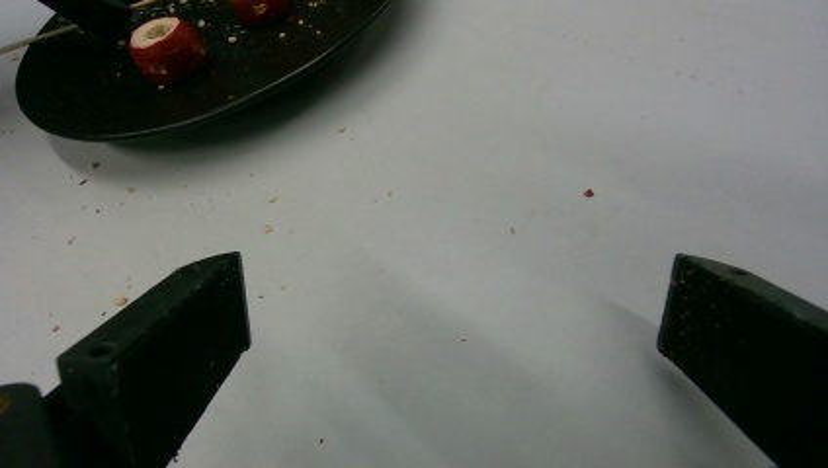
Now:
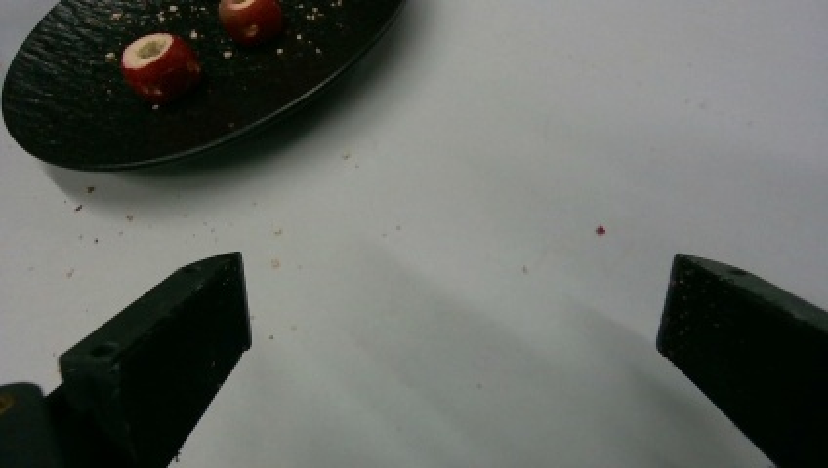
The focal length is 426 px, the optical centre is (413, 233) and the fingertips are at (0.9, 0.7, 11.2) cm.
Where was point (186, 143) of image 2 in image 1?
[186, 114]
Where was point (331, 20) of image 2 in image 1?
[332, 6]
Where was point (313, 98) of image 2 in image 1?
[311, 71]
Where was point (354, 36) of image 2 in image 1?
[352, 17]
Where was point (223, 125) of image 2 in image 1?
[223, 98]
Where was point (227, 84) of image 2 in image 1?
[230, 66]
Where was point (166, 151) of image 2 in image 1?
[167, 121]
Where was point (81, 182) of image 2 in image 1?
[86, 157]
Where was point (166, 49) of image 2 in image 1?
[172, 30]
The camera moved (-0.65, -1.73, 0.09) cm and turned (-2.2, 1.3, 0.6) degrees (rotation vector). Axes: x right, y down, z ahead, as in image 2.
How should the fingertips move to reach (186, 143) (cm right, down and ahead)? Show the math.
Match in image 1: (186, 114)
Lens distortion: small
With the camera's turn undone = (186, 114) rotated by (2.2, -1.3, -0.6) degrees = (169, 97)
Disparity in y = 97 - 143 = -46 px
Pixels from centre = 97 - 233 = -136 px
Depth = (focal length · move down - pixels from centre · move ahead) / disparity = (426 · (-1.73) - (-136) · 0.09) / (-46) = (-736.98 - (-12.24)) / (-46) = -724.74 / (-46) = 15.8 cm
Right of the camera = (x - centre x) · depth / focal length = (186 - 413) · 15.8 / 426 = -8.4 cm
Down from the camera = (y - centre y) · depth / focal length = (143 - 233) · 15.8 / 426 = -3.3 cm
Offset = (right, down, depth) - fingertips = (-8.4, -3.3, 15.8) - (0.9, 0.7, 11.2) = (-9.3, -4.0, 4.6) cm
If I closed now, would that point be between the fingertips? no
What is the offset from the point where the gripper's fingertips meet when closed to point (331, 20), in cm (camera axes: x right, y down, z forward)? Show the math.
Match in image 1: (332, 6)
Lens distortion: small
With the camera's turn undone = (332, 6) rotated by (2.2, -1.3, -0.6) degrees = (318, -16)
Disparity in y = -16 - 20 = -36 px
Pixels from centre = -16 - 233 = -249 px
Depth = (focal length · move down - pixels from centre · move ahead) / disparity = (426 · (-1.73) - (-249) · 0.09) / (-36) = (-736.98 - (-22.41)) / (-36) = -714.57 / (-36) = 19.8 cm
Right of the camera ≈ -3.9 cm
Down from the camera ≈ -10.0 cm
Offset = (right, down, depth) - fingertips = (-3.9, -10.0, 19.8) - (0.9, 0.7, 11.2) = (-4.8, -10.7, 8.6) cm
If I closed now, would that point be between the fingertips? no
